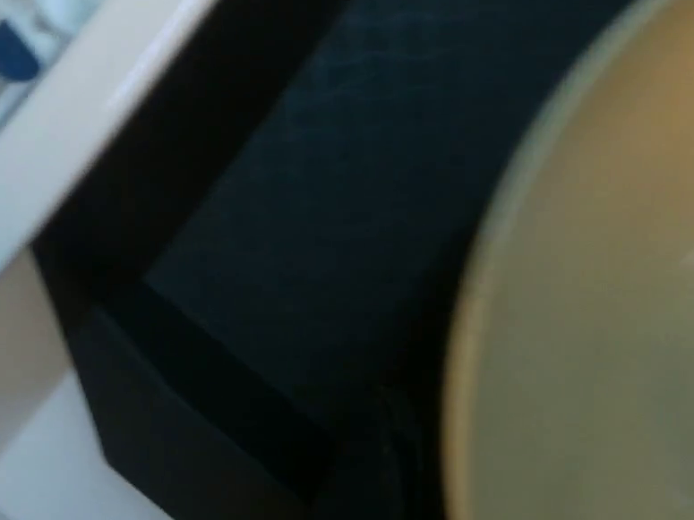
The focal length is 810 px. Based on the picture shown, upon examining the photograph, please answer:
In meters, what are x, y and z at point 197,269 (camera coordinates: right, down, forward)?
(-0.042, 0.003, 0.227)

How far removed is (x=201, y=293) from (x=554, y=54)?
0.121 meters

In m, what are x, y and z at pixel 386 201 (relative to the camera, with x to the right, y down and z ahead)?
(0.011, -0.017, 0.235)

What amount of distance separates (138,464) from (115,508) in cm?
2.0

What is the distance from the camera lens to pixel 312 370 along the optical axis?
0.234 metres

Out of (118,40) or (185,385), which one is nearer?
(118,40)

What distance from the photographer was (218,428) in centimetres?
20.6

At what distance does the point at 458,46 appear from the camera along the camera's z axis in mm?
233

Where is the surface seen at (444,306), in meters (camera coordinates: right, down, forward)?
(0.028, 0.014, 0.238)

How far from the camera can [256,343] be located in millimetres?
230

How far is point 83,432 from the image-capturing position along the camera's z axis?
0.770 feet

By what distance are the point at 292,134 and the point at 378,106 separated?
2.6cm

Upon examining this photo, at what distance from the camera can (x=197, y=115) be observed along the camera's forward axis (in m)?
0.225

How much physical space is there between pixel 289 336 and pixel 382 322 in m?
0.028

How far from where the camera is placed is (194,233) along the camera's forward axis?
22.7 cm

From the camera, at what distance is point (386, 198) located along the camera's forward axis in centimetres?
23.4

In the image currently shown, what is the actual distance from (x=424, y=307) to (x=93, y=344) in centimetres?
9.4

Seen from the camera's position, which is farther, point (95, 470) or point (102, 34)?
point (95, 470)

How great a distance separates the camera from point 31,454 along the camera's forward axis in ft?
0.758

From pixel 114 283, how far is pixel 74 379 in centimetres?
3.6

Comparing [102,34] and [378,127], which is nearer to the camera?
[102,34]
